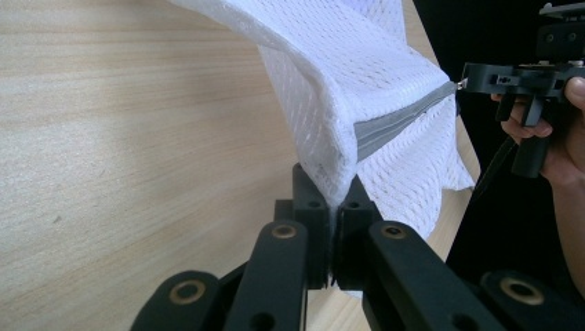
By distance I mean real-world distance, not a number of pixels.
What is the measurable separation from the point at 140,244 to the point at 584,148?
0.380m

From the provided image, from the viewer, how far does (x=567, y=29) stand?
0.277m

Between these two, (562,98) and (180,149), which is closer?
(180,149)

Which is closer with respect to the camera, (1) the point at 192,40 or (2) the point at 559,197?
(1) the point at 192,40

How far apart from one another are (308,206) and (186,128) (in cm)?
7.5

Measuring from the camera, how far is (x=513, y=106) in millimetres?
291

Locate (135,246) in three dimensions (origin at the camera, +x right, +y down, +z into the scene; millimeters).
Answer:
(-55, 28, 105)

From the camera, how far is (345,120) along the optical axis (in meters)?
0.096

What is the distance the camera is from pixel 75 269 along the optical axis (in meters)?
0.091

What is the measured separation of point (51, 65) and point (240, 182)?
83 millimetres

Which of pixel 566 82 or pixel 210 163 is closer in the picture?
pixel 210 163

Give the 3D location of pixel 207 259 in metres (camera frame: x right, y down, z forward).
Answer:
(-0.035, 0.039, 0.123)

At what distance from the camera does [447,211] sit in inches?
13.95

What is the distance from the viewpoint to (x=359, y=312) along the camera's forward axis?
7.30 inches

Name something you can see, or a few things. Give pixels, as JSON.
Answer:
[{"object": "grey strip", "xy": [392, 124]}, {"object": "white mesh", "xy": [345, 76]}]

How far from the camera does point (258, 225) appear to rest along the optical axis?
146mm

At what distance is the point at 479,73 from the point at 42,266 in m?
0.301

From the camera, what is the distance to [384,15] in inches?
10.62
